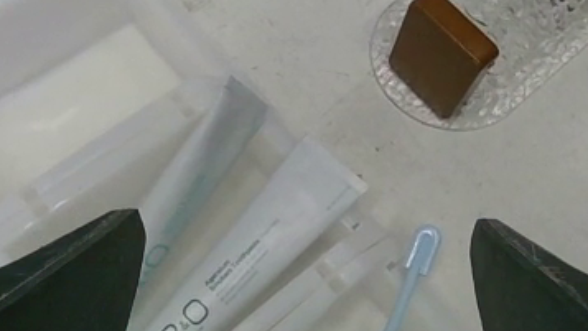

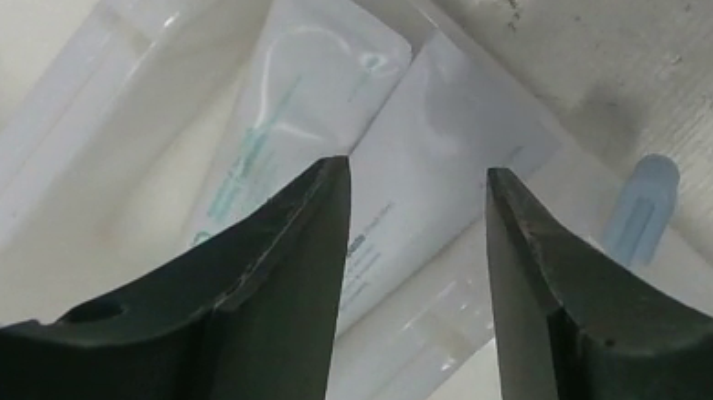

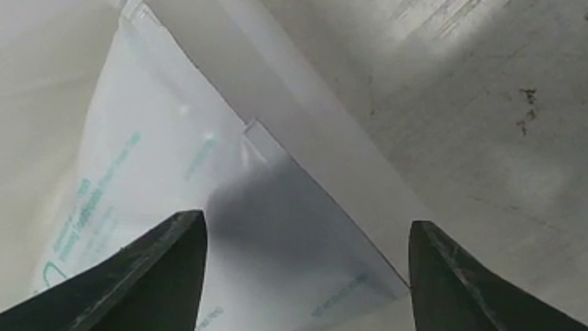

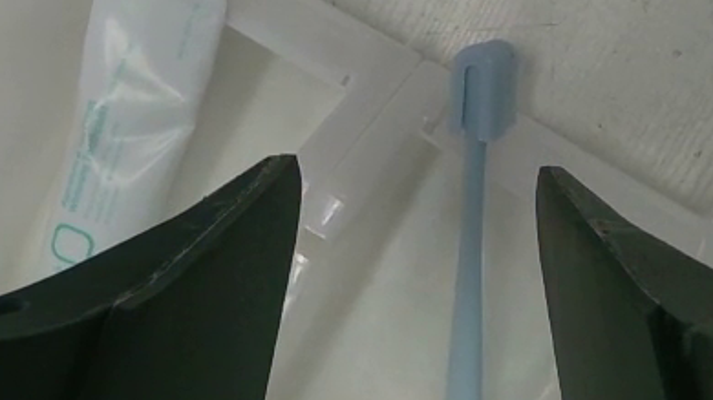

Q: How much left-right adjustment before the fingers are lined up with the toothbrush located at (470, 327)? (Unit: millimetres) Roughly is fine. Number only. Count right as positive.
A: 17
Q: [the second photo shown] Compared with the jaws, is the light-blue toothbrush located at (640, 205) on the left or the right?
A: right
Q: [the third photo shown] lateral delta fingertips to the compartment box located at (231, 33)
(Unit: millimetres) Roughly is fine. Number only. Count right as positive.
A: -19
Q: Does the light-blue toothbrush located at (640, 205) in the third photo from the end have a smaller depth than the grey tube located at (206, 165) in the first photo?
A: yep
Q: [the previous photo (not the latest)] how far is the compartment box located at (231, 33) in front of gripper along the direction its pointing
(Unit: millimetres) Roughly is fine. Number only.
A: 45
